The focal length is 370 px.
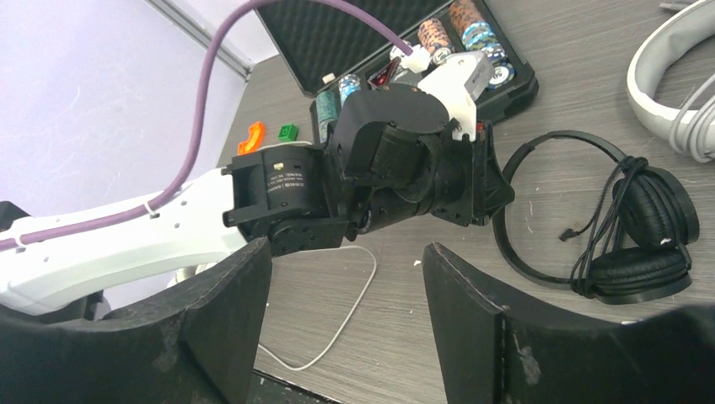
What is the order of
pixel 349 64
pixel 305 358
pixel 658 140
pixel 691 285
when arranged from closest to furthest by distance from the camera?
1. pixel 691 285
2. pixel 658 140
3. pixel 305 358
4. pixel 349 64

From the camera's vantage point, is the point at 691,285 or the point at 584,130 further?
the point at 584,130

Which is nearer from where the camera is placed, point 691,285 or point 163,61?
point 691,285

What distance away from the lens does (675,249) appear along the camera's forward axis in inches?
11.45

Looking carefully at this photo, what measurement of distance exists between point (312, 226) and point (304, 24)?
520 millimetres

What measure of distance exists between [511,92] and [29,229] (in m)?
0.485

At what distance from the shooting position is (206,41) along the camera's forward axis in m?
0.951

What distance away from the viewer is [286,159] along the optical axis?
277 millimetres

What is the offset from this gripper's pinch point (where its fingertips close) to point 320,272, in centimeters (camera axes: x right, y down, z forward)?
(-4.7, 8.4, 42.0)

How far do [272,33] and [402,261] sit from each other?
1.545ft

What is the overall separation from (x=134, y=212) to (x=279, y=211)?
0.106 meters

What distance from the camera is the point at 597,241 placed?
33.2cm

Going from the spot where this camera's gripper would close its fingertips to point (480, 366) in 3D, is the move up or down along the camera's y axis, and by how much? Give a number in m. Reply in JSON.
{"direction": "down", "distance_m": 0.019}

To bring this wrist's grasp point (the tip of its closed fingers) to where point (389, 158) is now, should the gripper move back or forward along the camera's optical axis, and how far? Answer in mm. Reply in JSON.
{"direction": "forward", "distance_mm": 97}

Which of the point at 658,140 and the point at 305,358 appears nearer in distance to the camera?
the point at 658,140

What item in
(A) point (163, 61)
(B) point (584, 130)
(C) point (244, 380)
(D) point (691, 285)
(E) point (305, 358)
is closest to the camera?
(C) point (244, 380)

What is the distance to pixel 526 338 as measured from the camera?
0.062 metres

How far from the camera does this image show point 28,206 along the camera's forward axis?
680 millimetres

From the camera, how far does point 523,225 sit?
419 millimetres

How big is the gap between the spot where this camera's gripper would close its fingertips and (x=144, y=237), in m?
0.178

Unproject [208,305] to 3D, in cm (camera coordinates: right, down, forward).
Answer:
(-3.4, 2.3, 8.6)

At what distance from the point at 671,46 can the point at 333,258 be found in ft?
1.555

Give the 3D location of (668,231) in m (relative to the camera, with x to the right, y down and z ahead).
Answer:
(0.256, 0.021, 0.293)

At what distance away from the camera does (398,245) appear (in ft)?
1.663

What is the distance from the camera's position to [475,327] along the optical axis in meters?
0.089

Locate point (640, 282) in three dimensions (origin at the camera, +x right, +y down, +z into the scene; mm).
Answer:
(235, 62, 294)
